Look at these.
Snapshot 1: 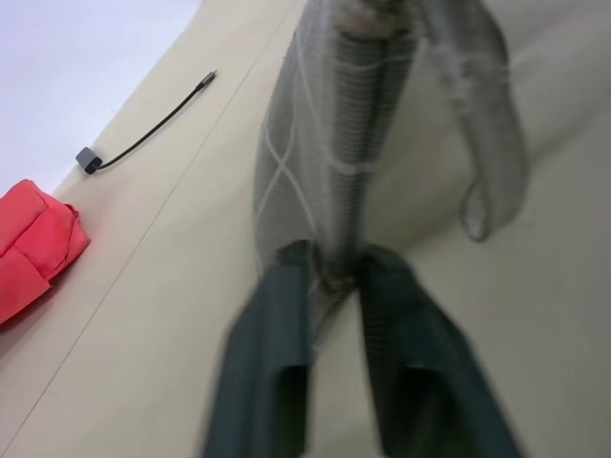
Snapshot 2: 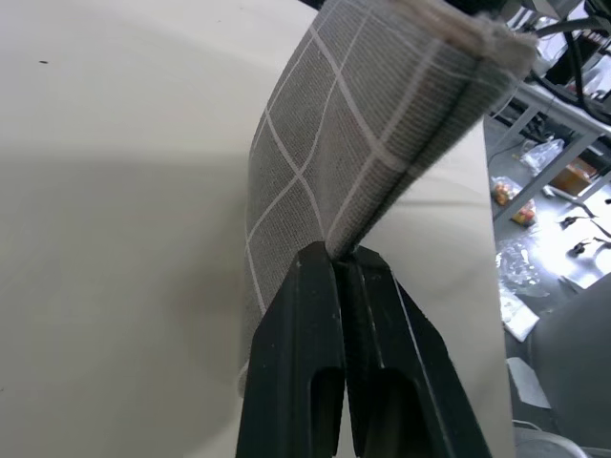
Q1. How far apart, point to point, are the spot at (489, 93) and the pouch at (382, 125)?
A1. 0.018m

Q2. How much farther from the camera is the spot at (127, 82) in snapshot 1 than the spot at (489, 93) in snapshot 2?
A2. 0.514m

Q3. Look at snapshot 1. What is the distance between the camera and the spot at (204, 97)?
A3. 0.385m

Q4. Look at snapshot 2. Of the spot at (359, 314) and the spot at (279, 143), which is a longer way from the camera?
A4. the spot at (279, 143)

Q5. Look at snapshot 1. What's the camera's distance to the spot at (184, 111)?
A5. 0.398m

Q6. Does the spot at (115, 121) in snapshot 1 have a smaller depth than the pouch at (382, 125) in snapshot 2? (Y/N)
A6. N

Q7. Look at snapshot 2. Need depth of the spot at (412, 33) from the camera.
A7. 0.066m

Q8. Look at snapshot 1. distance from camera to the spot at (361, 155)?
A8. 0.065m

